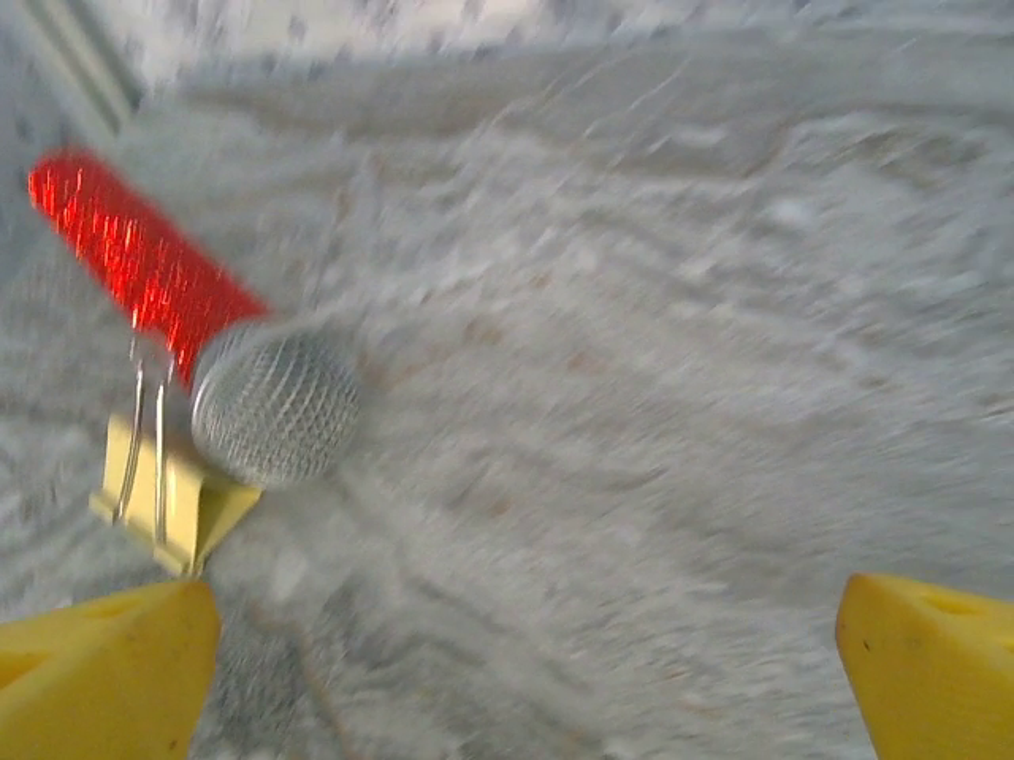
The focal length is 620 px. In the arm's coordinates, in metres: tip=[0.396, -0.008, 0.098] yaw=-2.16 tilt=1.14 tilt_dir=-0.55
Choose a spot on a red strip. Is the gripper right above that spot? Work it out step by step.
Red strip: at (140, 250)
Where the gripper would land: (555, 727)
Offset right in the picture ~ -0.151 m
Offset up in the picture ~ 0.156 m
Picture right, in the arm's axes = (cos(yaw), sin(yaw)) = (cos(-2.16), sin(-2.16)) = (-0.556, -0.831)
Picture up, in the arm's axes = (-sin(yaw), cos(yaw)) = (0.831, -0.556)
Move = offset right * picture right + offset up * picture up = -0.151 * (-0.556, -0.831) + 0.156 * (0.831, -0.556) = (0.214, 0.039) m
Target = tip + move = (0.396, -0.008) + (0.214, 0.039) = (0.610, 0.031) m
Distance to move = sqrt(0.214**2 + 0.039**2) = 0.218 m
Lined up (within 0.02 m)? 0.218 >= 0.02, so no
